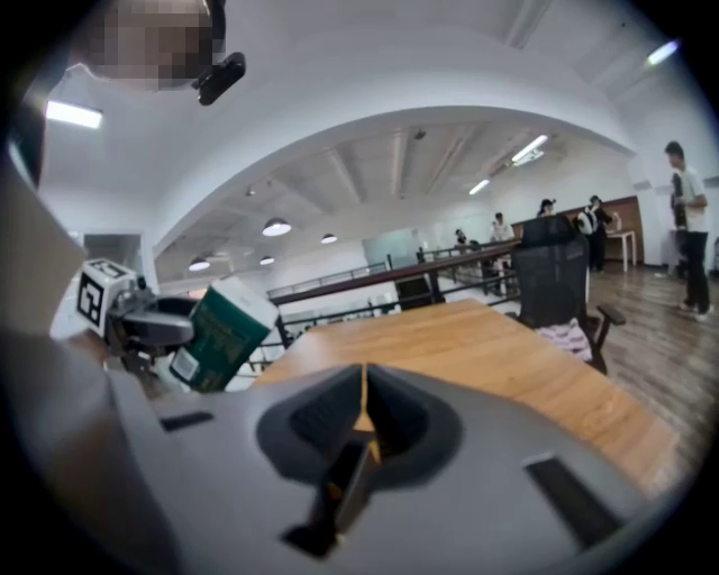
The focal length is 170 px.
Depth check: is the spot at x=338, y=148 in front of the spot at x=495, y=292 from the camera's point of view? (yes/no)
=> No.
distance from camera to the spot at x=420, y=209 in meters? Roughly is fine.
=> 5.3
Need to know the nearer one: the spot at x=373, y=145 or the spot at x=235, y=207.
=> spot at x=373, y=145
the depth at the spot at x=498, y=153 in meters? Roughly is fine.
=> 3.1
